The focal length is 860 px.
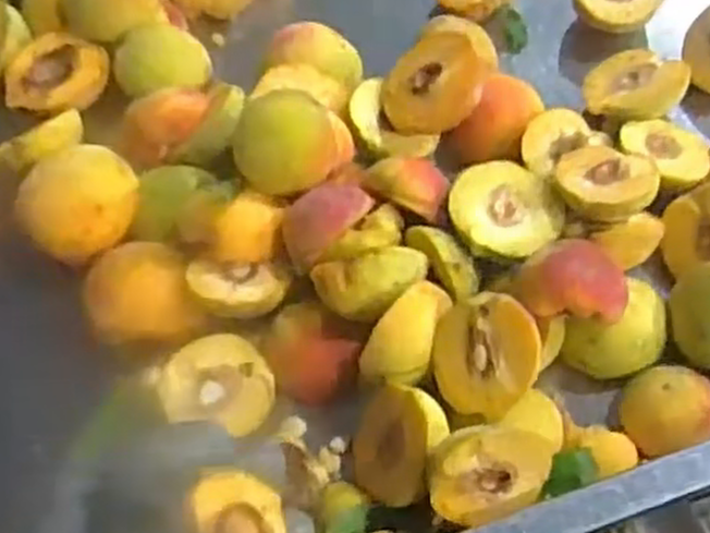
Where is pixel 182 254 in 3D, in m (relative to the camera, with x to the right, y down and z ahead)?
(-0.095, -0.006, 0.535)

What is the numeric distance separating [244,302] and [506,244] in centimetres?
15.0

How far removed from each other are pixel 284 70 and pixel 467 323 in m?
0.219

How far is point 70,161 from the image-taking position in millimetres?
559

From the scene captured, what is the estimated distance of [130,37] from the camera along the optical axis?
60.2 cm

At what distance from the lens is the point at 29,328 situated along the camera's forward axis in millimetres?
645

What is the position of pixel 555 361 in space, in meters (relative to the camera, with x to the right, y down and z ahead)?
(0.114, 0.054, 0.474)

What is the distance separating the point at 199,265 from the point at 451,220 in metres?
0.149

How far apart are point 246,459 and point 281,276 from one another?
0.208 metres

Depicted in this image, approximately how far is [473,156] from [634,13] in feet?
0.516

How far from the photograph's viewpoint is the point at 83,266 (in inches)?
21.78

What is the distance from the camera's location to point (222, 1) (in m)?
0.646

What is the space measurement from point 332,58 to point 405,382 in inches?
9.41

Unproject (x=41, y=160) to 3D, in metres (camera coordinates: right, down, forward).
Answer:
(-0.181, -0.063, 0.573)

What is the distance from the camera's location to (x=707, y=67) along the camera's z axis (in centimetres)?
55.2

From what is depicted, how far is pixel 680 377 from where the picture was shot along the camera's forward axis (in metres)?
0.441

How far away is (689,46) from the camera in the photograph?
55.7cm

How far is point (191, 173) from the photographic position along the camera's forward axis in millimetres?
561
